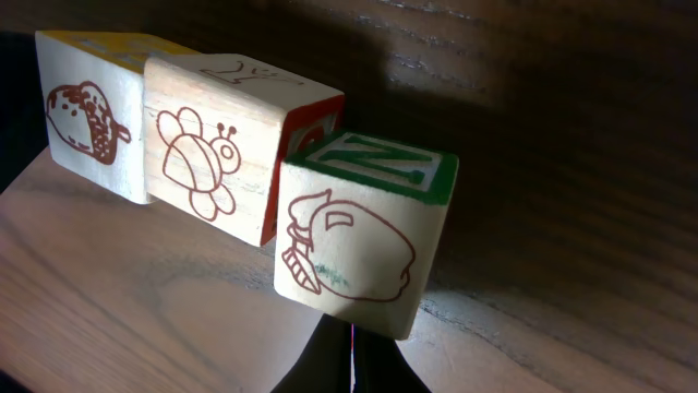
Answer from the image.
How far apart are the bee block at x=213, y=135 and pixel x=248, y=296 in real space, point to point (cm)? Roughly is fine.
Roughly 8 cm.
Tell me how far into the scene the bee block at x=213, y=135 sits, measured from the camera. Give it in cm. Roughly is fine.
Roughly 6 cm.
Please compare pixel x=203, y=298 and the apple block at x=354, y=234 and say which is nearer to the camera.
The apple block at x=354, y=234.
In this image, which is closer: pixel x=605, y=350 or pixel x=49, y=335?
Pixel x=605, y=350.
Pixel x=175, y=252 is how far from the camera (cm)? Roughly is fine.
Roughly 13 cm.
Can you tell how far pixel x=248, y=296 is from the camera (cm)? Roughly is fine.
Roughly 12 cm.
Straight-line distance, pixel x=605, y=350 to the apple block at x=354, y=234 (cm)? Roughly is fine.
Roughly 7 cm.
